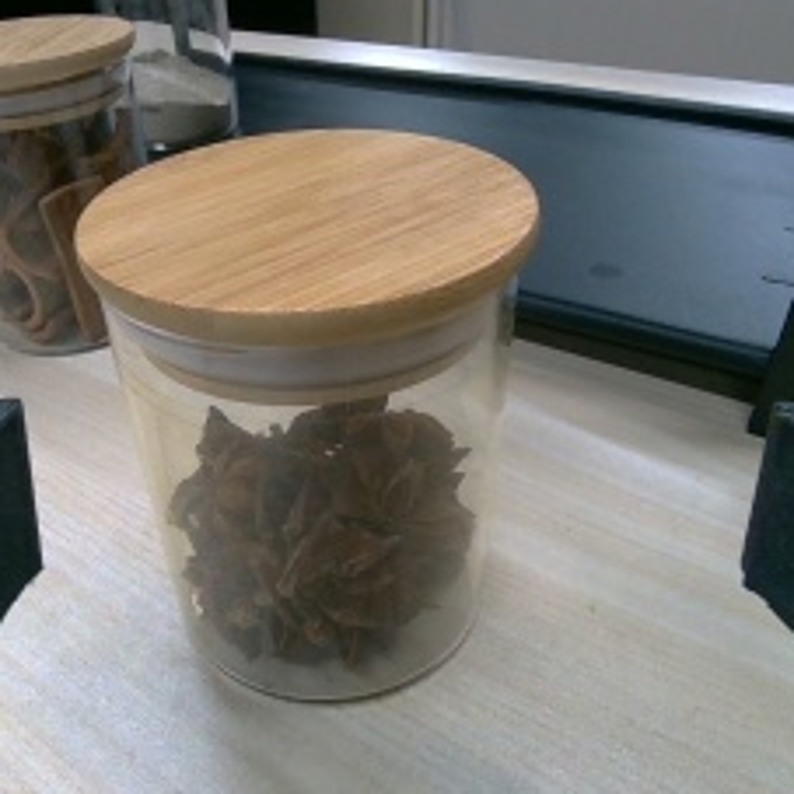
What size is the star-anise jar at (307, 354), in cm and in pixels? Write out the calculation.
True size ≈ 10.1 cm
Opposite edges: (307, 134), (307, 697)
Apparent size = 697 − 134 = 563 px
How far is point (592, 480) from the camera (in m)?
0.181
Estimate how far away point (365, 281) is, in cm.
9.2
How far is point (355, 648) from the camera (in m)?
0.131
